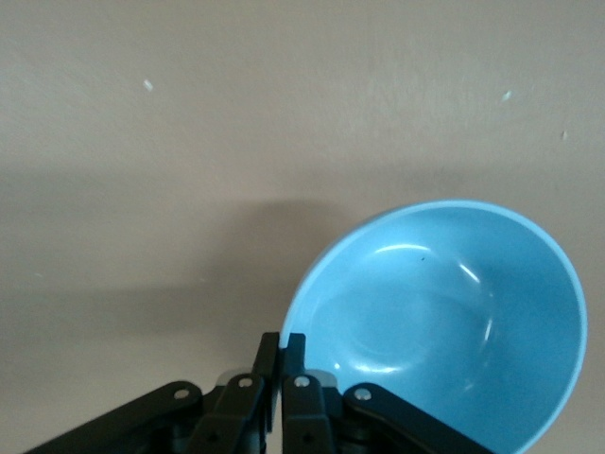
Operator: How far is the spot at (51,204) from me, looking through this camera?
Robot: Approx. 8.5 inches.
Operator: Checking: how far is the spot at (181,275) from my camera right now?
Robot: Approx. 9.4 inches.
Operator: In this picture, how far from the camera is the spot at (183,389)?
Robot: Approx. 4.5 inches.
Operator: Could you figure out which of the spot at (470,19) and the spot at (71,32) is farther away?
Robot: The spot at (470,19).
Operator: Find the depth of the spot at (30,378).
Robot: Approx. 9.3 inches.
